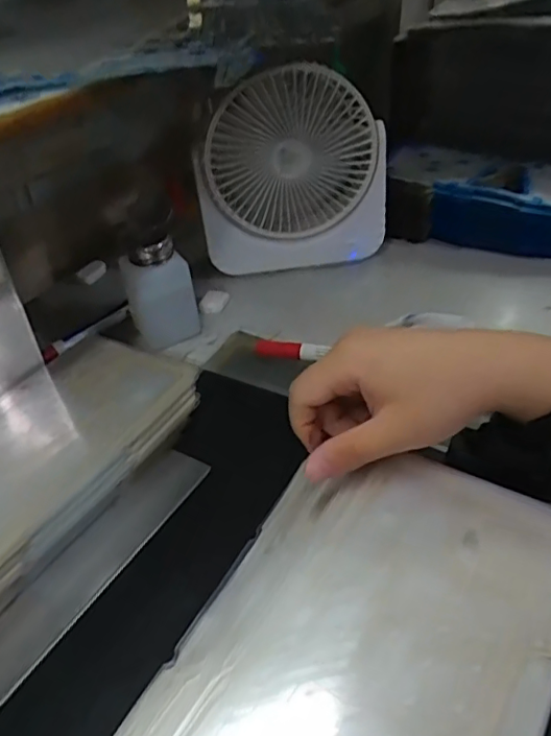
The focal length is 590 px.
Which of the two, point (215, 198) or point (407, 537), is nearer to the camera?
point (407, 537)

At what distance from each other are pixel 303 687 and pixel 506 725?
0.285 ft

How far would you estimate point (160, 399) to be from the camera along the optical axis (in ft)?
1.437

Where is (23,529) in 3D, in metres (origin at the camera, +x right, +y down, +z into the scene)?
(-0.155, 0.099, 0.362)

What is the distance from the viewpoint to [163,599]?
522 mm

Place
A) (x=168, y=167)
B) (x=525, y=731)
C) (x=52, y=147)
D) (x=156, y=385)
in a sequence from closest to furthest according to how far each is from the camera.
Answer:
1. (x=525, y=731)
2. (x=52, y=147)
3. (x=156, y=385)
4. (x=168, y=167)

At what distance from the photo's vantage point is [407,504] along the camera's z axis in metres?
0.338

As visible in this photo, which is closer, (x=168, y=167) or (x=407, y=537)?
(x=407, y=537)

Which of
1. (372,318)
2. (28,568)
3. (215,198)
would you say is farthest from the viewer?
(372,318)

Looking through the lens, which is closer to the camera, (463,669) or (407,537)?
(463,669)

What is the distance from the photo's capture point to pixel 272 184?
59.0 centimetres

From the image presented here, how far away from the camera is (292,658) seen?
281mm

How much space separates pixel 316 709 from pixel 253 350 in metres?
0.327

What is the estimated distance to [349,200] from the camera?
608 mm

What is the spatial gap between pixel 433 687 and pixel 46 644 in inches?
8.50

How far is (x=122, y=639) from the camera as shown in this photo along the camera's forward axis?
1.638 feet

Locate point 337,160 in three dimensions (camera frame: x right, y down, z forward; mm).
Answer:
(62, -208, 585)

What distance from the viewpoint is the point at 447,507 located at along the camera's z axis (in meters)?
0.336

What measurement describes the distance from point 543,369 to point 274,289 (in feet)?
1.192

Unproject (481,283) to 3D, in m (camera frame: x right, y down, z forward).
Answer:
(0.221, -0.091, 0.631)

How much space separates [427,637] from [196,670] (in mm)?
114

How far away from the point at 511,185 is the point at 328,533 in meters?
0.482

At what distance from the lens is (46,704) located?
45.3 cm
